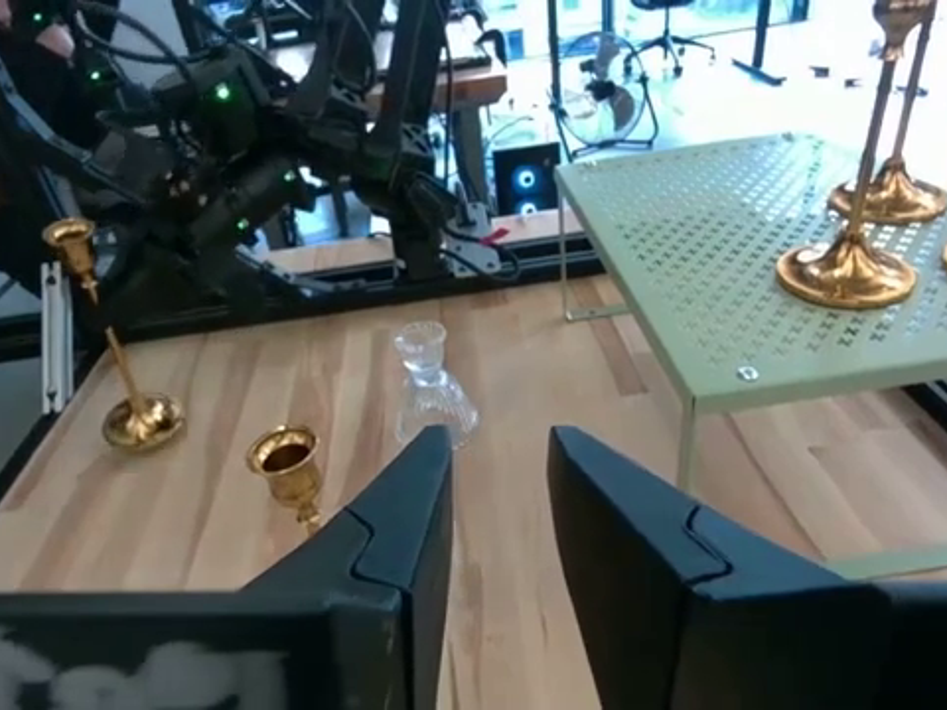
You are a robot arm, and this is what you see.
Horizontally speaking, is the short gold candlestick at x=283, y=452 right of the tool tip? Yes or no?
No
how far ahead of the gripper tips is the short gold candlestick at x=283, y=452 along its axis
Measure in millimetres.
164mm in the pointing direction.
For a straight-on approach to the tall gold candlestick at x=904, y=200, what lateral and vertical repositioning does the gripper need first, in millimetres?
Go 269mm right and 5mm up.
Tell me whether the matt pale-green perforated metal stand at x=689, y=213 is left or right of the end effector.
It's right for the matt pale-green perforated metal stand at x=689, y=213.
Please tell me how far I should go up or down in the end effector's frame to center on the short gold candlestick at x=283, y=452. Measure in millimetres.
In the gripper frame, the vertical correction needed to align with the short gold candlestick at x=283, y=452 is 92mm down.
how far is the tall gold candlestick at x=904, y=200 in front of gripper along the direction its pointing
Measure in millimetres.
About 306mm.
